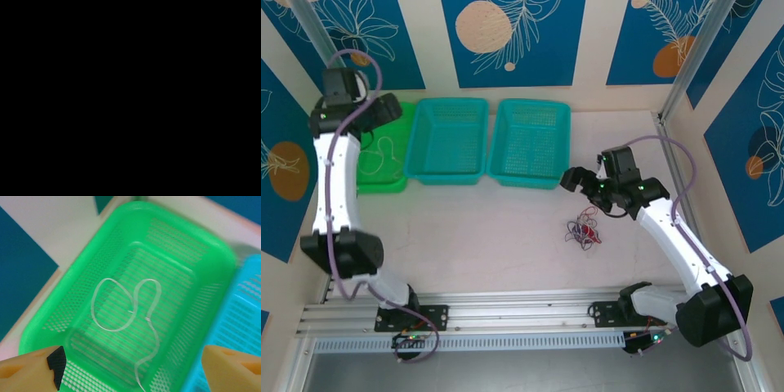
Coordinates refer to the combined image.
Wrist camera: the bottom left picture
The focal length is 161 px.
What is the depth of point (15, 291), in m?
0.189
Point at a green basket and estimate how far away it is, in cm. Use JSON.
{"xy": [122, 229], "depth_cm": 33.3}
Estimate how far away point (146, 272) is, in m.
0.378
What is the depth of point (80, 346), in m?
0.332
